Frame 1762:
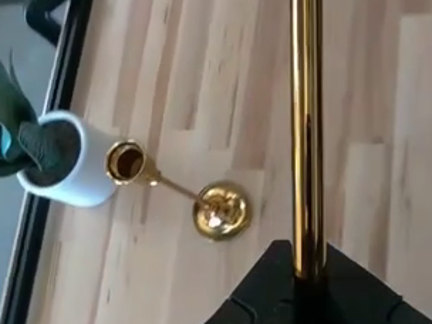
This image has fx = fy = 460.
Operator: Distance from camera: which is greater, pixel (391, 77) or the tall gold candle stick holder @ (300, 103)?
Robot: Pixel (391, 77) lies farther out.
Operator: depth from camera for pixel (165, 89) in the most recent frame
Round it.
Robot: Looks like 59 cm.
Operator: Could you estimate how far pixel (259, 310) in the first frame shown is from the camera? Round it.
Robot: Somewhere near 7 cm.
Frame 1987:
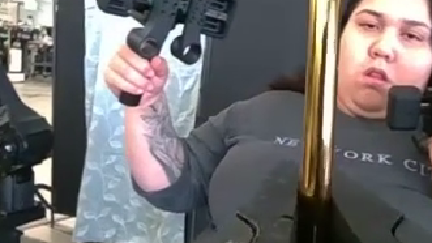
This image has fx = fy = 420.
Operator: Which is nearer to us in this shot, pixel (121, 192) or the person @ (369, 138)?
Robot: I'd say the person @ (369, 138).
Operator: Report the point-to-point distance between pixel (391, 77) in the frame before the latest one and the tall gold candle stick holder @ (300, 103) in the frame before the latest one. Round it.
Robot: My estimate is 44 cm.
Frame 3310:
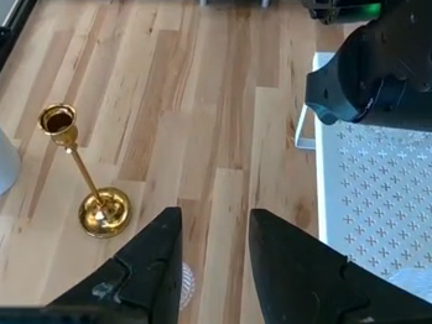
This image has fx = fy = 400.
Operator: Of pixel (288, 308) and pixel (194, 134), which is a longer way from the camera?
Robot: My answer is pixel (194, 134).
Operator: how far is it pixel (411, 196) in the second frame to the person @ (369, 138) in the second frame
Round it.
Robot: Roughly 10 cm in a straight line.
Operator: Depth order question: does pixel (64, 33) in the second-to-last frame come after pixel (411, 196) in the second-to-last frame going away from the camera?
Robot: Yes.
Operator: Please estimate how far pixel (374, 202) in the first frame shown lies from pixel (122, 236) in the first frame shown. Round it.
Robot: That's roughly 29 cm.
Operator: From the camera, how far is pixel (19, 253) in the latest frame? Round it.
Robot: The depth is 47 cm.
